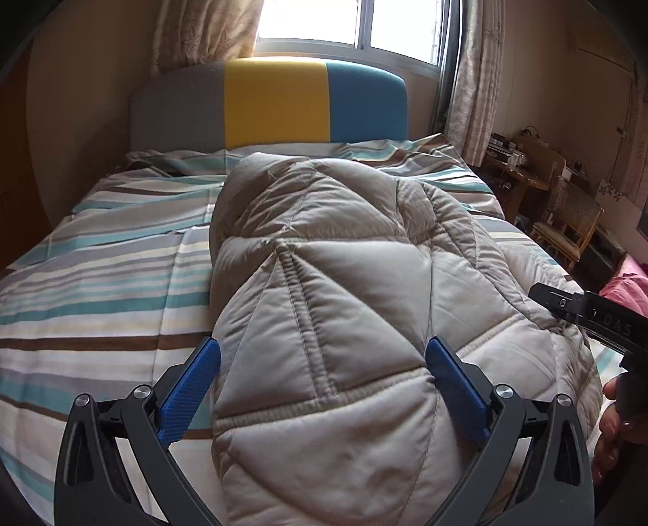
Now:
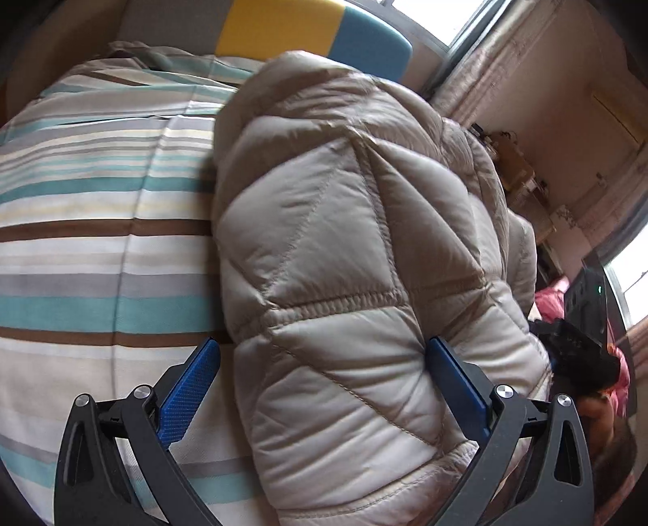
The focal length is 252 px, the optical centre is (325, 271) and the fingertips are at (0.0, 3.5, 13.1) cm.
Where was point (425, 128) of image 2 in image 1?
[372, 201]
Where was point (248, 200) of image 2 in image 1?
[218, 324]
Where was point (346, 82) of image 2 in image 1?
[285, 180]
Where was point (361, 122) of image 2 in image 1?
[291, 227]
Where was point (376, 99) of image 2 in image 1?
[313, 190]
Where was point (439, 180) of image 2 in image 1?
[373, 269]
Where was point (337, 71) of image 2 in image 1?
[278, 169]
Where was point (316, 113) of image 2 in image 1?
[260, 228]
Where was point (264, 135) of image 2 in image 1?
[226, 261]
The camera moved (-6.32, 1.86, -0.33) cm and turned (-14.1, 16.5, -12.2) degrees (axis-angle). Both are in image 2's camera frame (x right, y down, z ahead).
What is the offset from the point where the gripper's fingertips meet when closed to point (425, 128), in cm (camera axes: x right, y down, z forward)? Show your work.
Match in image 1: (372, 201)
Lens distortion: too large to triangulate
Depth ~ 13.4 cm
Right of the camera ~ 6.5 cm
Down from the camera ~ -9.2 cm
From the fingertips = (right, down, depth) - fingertips = (6.5, -9.2, 13.4) - (0.0, 3.5, 13.1) = (6.5, -12.7, 0.3) cm
Is that point where the fingertips would close? no
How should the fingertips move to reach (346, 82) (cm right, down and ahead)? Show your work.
Match in image 1: (285, 180)
Lens distortion: large, but it mostly cancels out here
Without the rotation = (285, 180) rotated by (14.1, -16.5, 12.2) degrees = (227, 71)
Shift in x = 227 - 346 = -119 px
Pixels from centre = 227 - 325 = -98 px
Depth = (focal length * move right - pixels from centre * move ahead) / shift = (252 * (-6.32) - (-98) * (-0.33)) / (-119) = (-1592.64 - 32.34) / (-119) = -1624.98 / (-119) = 13.7 cm
Right of the camera ~ 1.5 cm
Down from the camera ~ -13.0 cm
From the fingertips = (right, down, depth) - fingertips = (1.5, -13.0, 13.7) - (0.0, 3.5, 13.1) = (1.5, -16.5, 0.6) cm
Is that point where the fingertips would close? no
